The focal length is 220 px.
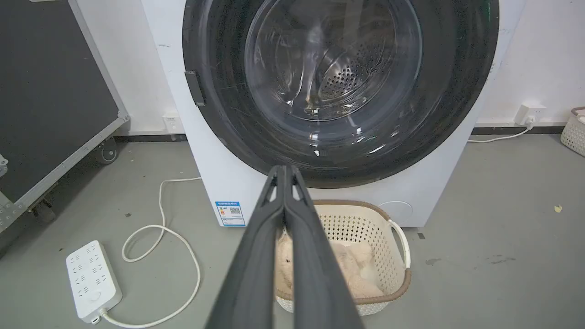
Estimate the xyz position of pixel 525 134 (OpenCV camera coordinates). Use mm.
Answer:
(1145, -124, 1029)

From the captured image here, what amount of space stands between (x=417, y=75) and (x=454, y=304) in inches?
20.84

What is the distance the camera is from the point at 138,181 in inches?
37.15

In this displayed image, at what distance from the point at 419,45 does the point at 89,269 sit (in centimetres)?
95.5

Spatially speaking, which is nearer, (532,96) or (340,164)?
(340,164)

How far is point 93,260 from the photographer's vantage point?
0.62 meters

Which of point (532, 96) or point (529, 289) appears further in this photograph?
point (532, 96)

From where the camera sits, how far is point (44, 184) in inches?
28.01

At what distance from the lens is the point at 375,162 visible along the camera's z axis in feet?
1.48

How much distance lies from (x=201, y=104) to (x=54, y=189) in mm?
1058

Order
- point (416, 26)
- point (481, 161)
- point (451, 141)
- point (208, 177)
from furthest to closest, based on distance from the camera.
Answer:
point (481, 161) → point (208, 177) → point (451, 141) → point (416, 26)

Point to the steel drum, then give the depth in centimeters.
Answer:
(352, 77), 44.1 centimeters

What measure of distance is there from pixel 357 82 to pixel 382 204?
0.33 metres

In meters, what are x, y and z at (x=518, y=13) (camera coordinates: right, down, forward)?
(0.351, -0.225, 0.316)

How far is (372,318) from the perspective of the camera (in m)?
0.50

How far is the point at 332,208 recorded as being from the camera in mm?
582

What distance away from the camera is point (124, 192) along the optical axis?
89.4 cm

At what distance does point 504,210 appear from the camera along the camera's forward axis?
70.2 centimetres

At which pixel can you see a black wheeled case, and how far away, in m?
[50,92], 0.732 m
